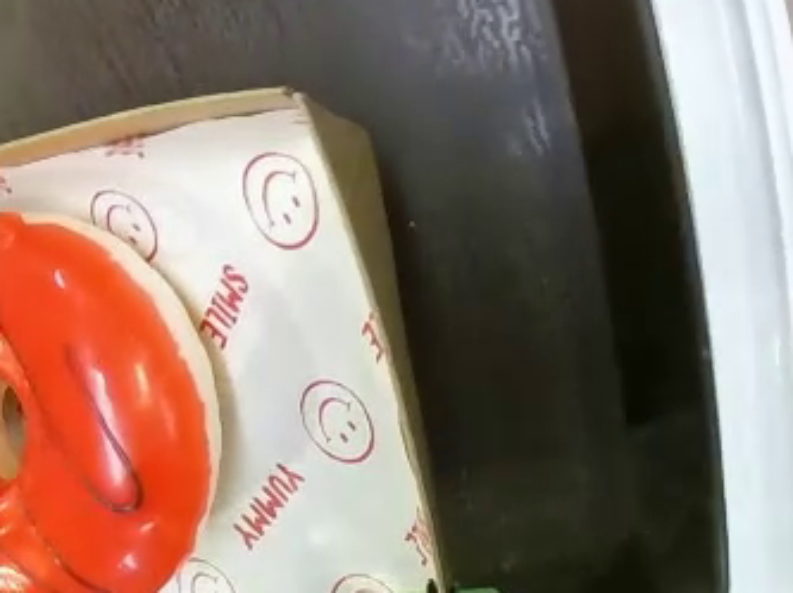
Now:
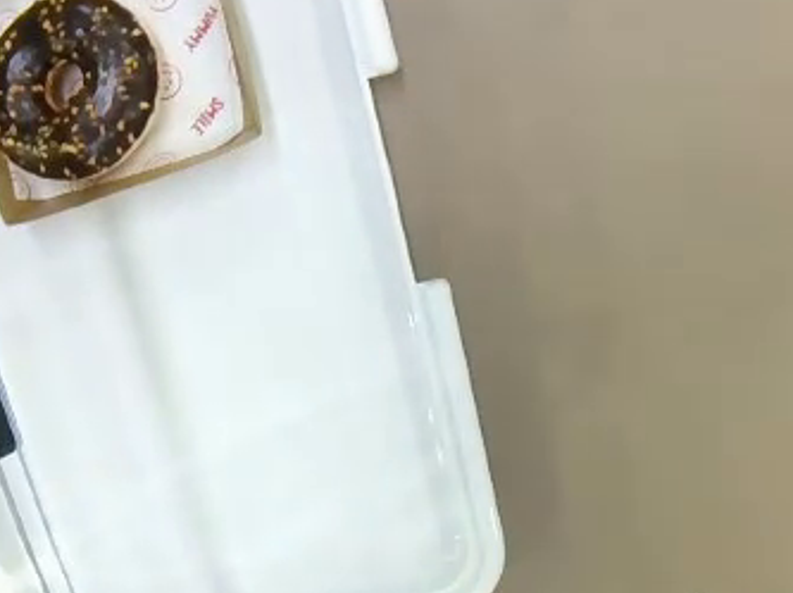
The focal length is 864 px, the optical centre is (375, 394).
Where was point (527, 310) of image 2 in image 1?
out of view
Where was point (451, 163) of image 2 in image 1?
out of view
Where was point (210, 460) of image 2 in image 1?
out of view
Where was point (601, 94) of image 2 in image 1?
out of view
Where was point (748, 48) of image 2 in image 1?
out of view
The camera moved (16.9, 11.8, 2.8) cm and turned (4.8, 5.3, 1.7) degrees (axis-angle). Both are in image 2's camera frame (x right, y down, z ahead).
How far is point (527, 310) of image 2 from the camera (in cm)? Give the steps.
Same point in image 1: out of view, so can't triangulate
Depth by eye ≈ 42.3 cm
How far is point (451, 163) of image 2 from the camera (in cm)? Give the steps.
Same point in image 1: out of view, so can't triangulate
Depth by eye ≈ 40.6 cm
